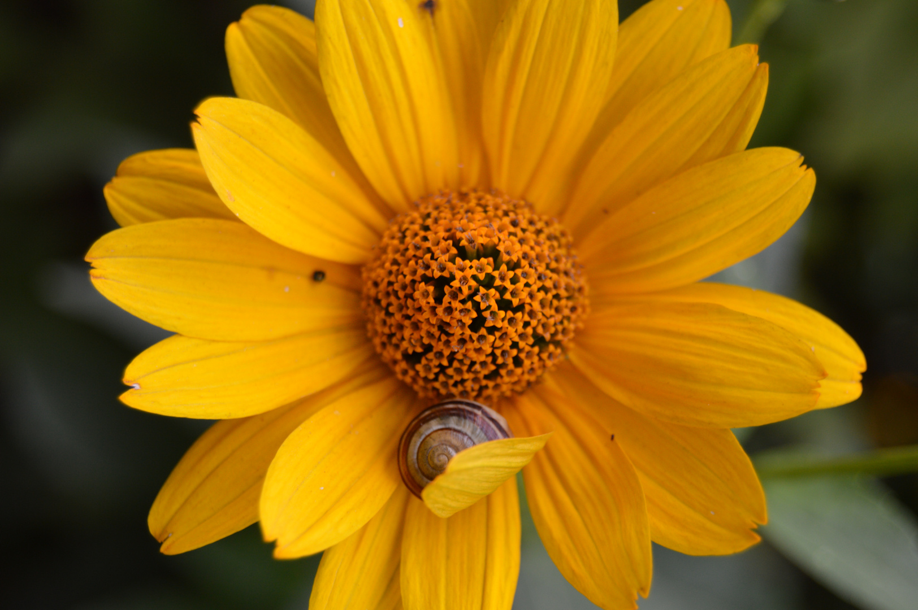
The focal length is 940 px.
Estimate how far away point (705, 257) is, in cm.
8.1
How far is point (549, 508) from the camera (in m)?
0.081
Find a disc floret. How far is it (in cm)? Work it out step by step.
Location: (473, 295)
Opposite edges: (366, 317), (581, 271)
Size in pixels = √((581 − 366)² + (317 − 271)²) = 220 px
Physical size ≈ 2.0 cm
Distance from the camera = focal length × physical size ÷ size in pixels = 940 × 2.0 ÷ 220 = 8.5 cm
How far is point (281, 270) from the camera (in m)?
0.085
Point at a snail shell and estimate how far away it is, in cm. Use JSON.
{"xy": [444, 439], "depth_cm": 7.6}
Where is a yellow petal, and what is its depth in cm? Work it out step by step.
Location: (220, 280)
Opposite edges: (86, 258), (358, 303)
Size in pixels = √((358 − 86)² + (303 − 258)²) = 276 px
Physical size ≈ 2.4 cm
Distance from the camera = focal length × physical size ÷ size in pixels = 940 × 2.4 ÷ 276 = 8.2 cm
